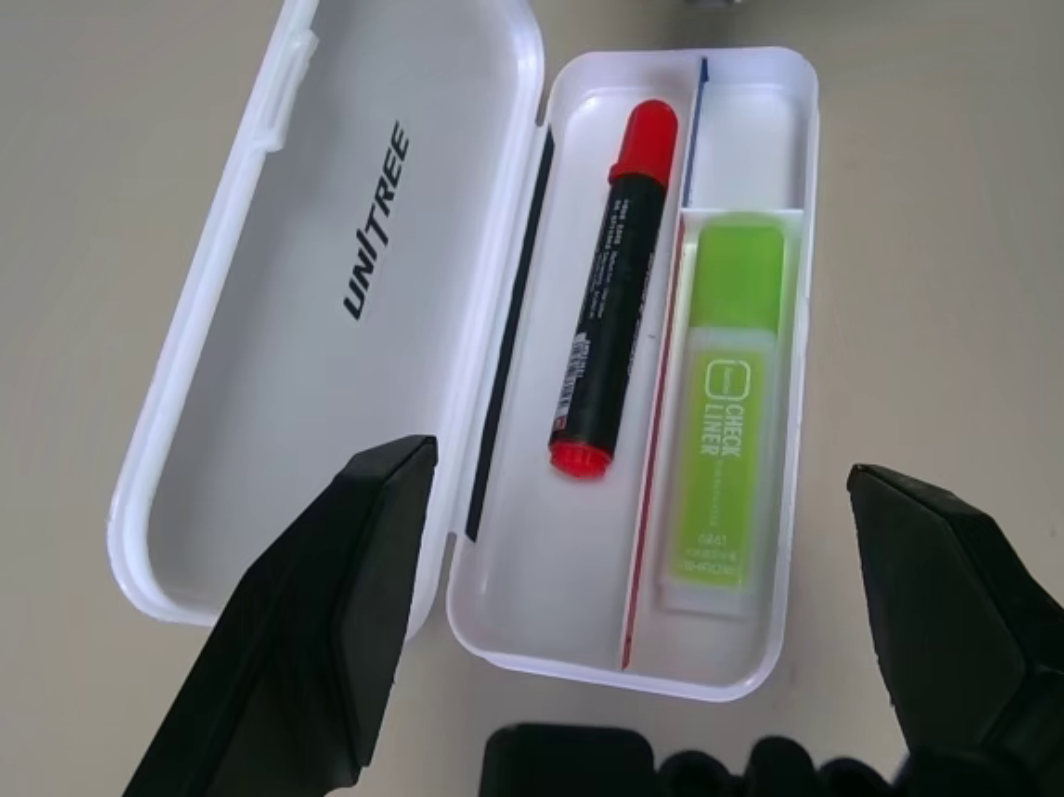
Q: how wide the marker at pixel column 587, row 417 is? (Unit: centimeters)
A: 1.7 cm
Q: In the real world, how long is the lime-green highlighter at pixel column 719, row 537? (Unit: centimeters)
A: 11.2 cm
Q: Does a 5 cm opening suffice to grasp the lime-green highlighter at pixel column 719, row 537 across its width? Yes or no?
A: yes
